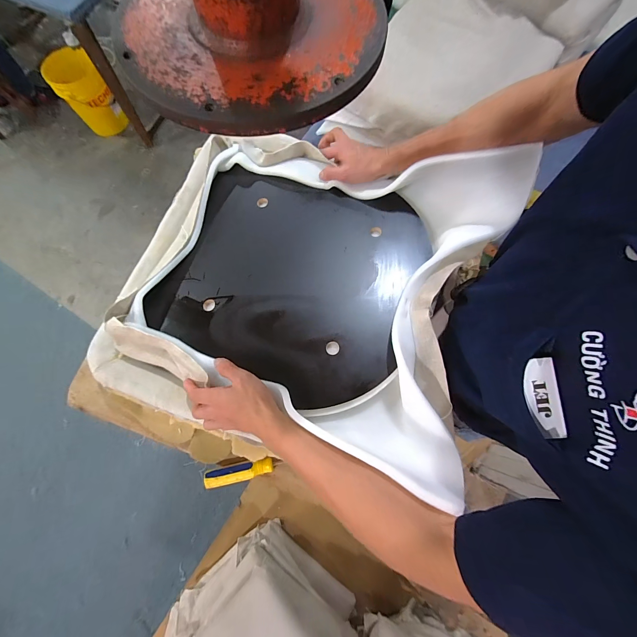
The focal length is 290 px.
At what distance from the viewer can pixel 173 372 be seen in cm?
46.4

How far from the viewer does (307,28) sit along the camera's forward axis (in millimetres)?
155

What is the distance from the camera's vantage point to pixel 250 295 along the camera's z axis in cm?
48.5

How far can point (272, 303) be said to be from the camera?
47.3cm

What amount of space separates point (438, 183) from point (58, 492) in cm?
202.3

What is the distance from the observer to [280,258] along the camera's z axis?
0.499m

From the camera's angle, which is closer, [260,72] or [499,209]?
[260,72]

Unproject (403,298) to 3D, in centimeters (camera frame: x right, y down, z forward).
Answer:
(13.3, -3.1, 45.7)

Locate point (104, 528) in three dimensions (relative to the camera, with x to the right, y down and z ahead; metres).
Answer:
(-0.995, 0.978, 1.362)

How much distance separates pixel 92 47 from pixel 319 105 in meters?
2.164

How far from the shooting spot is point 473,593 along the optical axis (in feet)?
0.742

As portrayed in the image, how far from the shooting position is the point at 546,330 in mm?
216

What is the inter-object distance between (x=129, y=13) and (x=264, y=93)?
0.094 meters

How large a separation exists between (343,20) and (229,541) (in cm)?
156.8

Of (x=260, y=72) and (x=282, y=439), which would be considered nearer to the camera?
(x=260, y=72)

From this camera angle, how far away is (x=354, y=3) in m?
0.159

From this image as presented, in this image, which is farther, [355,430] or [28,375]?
[28,375]

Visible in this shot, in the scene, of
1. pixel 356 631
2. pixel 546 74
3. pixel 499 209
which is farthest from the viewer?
pixel 356 631

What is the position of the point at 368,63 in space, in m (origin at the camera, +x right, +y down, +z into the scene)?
(0.025, -0.129, 0.148)

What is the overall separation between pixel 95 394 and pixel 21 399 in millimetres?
1913

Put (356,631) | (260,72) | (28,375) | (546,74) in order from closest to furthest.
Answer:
(260,72) → (546,74) → (356,631) → (28,375)

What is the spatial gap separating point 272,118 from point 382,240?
0.393 m

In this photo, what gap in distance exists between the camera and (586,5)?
34.38 inches
